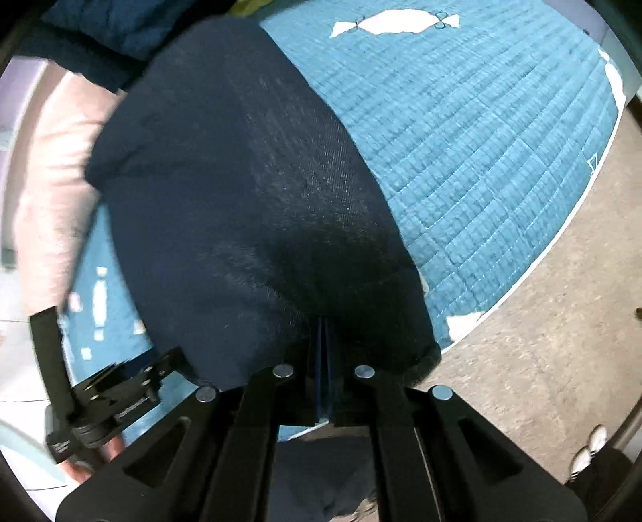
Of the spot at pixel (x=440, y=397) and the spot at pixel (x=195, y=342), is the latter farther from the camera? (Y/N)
Y
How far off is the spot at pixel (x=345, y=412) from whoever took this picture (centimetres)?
~6.5 centimetres
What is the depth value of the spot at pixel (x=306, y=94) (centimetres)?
~16.7 centimetres
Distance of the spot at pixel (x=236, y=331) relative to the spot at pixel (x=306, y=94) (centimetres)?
~19.2 centimetres
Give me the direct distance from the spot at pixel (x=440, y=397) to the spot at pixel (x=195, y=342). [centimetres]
~18.6 centimetres
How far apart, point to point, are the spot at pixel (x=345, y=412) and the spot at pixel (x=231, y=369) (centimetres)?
~13.5 centimetres
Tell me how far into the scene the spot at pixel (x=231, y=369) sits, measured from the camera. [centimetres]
~17.0 centimetres
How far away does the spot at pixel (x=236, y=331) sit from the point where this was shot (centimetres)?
~16.9 centimetres
